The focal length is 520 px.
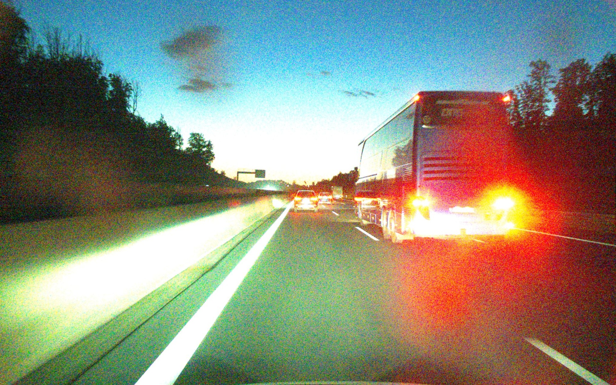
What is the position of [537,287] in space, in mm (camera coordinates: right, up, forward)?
(3629, -1519, 8392)

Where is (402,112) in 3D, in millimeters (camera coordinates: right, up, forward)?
(2666, 2199, 15443)

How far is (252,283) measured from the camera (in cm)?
854

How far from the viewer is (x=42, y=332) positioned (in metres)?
4.66

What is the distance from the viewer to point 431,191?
11893mm

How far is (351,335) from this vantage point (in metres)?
5.45

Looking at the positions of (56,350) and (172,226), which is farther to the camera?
(172,226)

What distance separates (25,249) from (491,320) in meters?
5.08

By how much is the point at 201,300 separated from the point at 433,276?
176 inches

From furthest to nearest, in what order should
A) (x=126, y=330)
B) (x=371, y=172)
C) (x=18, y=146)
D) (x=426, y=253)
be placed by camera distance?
1. (x=18, y=146)
2. (x=371, y=172)
3. (x=426, y=253)
4. (x=126, y=330)

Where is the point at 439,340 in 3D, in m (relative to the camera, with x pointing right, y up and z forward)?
(1.32, -1.50, 5.40)

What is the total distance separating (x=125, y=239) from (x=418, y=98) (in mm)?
8575

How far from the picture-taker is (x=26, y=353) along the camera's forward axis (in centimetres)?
431

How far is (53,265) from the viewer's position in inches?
202

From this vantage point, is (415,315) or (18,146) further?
(18,146)

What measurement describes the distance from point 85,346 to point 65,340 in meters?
0.25

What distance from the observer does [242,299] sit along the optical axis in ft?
23.5

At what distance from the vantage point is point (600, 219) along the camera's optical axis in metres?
24.4

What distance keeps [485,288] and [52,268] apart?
6.24 metres

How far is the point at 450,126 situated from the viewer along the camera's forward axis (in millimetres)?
11912

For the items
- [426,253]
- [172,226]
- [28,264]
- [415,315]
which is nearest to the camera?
[28,264]

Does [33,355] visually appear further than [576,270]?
No

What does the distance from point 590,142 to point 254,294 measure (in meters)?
76.3
